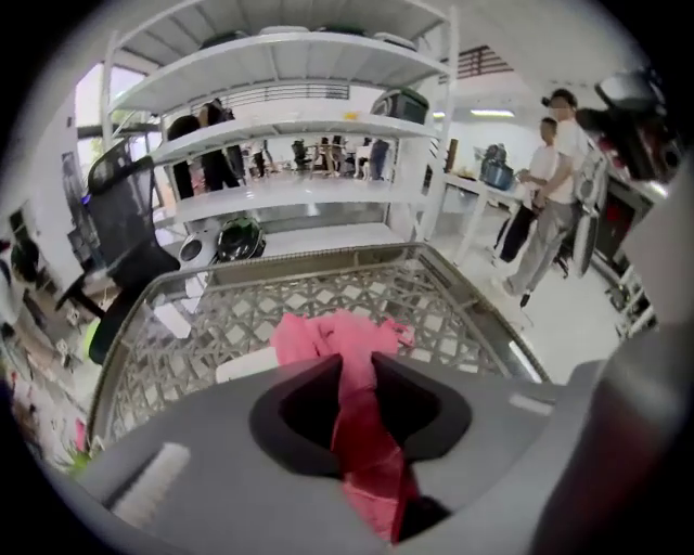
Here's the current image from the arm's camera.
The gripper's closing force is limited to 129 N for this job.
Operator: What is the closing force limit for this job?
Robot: 129 N
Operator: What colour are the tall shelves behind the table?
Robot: The tall shelves are white.
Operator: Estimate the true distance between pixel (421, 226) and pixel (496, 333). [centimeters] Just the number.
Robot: 106.5
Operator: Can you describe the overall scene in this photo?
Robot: A gripper is seen up close in a bright indoor room, with a glass-topped table in front of it. Behind the table are tall metal shelves and an office chair. Several people are standing around in the background.
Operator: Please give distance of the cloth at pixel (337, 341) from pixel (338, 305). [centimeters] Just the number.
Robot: 12.0
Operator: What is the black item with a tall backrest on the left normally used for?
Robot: Sitting on
